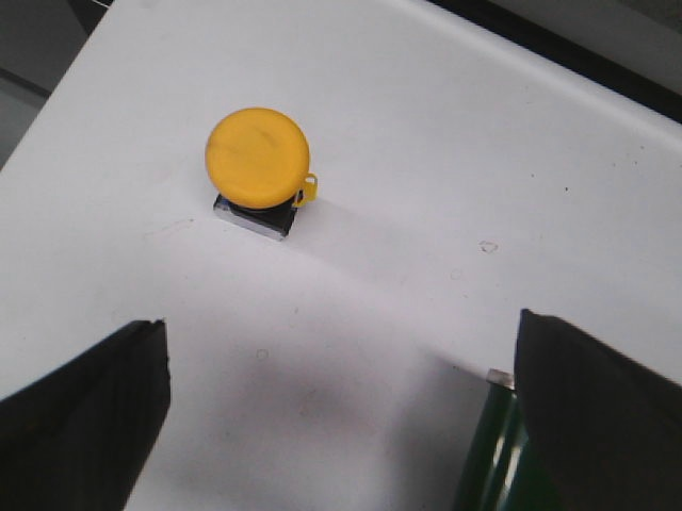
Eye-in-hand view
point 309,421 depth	24.4 centimeters
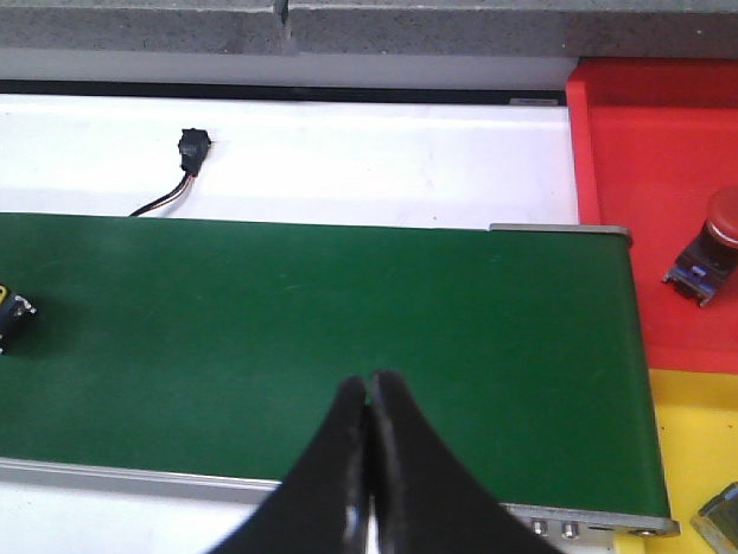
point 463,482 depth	7.7 centimeters
